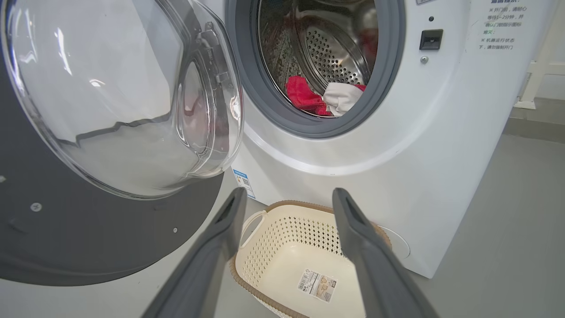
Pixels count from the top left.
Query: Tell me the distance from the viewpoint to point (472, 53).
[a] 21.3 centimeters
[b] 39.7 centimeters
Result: [a]
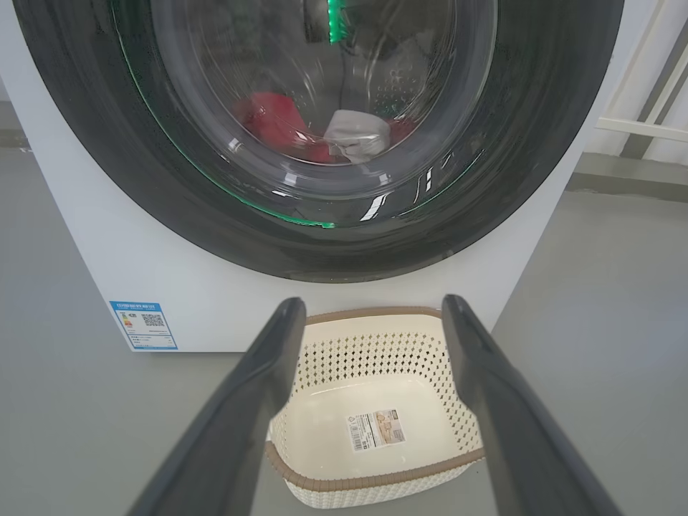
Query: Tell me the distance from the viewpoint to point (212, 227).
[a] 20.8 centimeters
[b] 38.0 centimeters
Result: [b]
